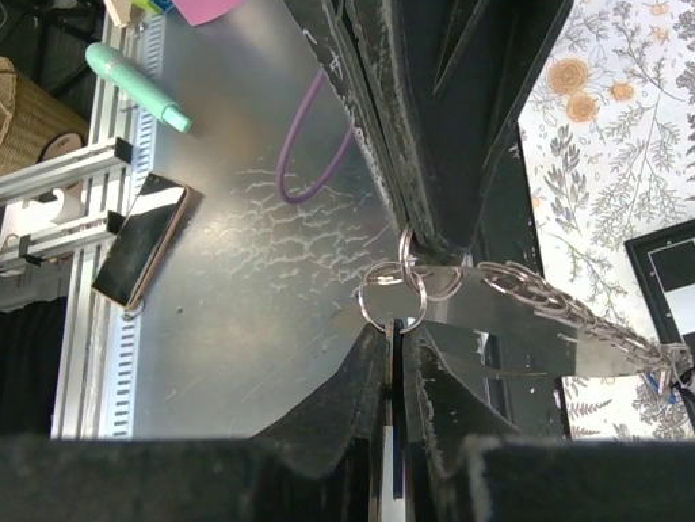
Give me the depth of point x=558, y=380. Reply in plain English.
Point x=558, y=380 has a depth from the camera of 482 millimetres.
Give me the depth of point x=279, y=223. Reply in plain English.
Point x=279, y=223 has a depth from the camera of 662 millimetres.
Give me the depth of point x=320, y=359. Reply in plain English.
Point x=320, y=359 has a depth from the camera of 558 millimetres.
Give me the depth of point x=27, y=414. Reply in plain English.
Point x=27, y=414 has a depth from the camera of 856 millimetres.
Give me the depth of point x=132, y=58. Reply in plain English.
Point x=132, y=58 has a depth from the camera of 872 millimetres.
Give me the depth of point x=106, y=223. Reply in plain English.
Point x=106, y=223 has a depth from the camera of 748 millimetres.
